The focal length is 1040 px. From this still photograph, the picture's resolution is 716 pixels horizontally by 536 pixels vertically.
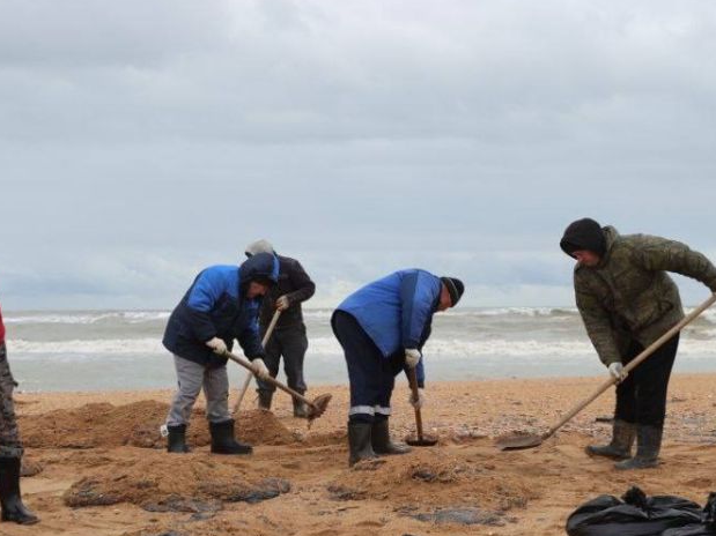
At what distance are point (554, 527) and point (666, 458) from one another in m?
2.36

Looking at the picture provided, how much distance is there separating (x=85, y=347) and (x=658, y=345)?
60.6 feet

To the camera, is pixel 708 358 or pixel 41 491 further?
pixel 708 358

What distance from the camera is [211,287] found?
22.0 feet

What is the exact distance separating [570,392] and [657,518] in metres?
7.17

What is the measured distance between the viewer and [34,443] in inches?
302

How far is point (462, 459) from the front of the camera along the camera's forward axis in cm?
605

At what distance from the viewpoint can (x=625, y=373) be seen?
6.32 metres

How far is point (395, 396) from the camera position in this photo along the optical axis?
11289mm

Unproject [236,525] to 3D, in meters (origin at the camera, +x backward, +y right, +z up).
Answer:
(-4.80, -0.56, -1.20)

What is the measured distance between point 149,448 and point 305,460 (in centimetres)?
135

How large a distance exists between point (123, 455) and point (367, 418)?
1841mm

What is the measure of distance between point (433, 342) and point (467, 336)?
2110 mm

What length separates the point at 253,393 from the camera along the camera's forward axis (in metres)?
11.8

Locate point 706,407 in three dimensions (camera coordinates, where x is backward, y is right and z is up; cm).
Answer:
(-993, 340, -136)

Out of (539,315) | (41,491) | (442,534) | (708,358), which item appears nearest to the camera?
(442,534)

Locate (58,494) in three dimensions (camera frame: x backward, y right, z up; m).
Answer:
(-5.81, -1.67, -1.27)

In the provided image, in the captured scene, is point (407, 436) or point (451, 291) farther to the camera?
point (407, 436)

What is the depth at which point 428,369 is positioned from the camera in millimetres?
16897

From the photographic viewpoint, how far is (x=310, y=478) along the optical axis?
243 inches

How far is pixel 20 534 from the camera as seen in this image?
4.80 m

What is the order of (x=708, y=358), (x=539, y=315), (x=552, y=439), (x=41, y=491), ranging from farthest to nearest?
(x=539, y=315)
(x=708, y=358)
(x=552, y=439)
(x=41, y=491)

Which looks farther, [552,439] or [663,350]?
[552,439]
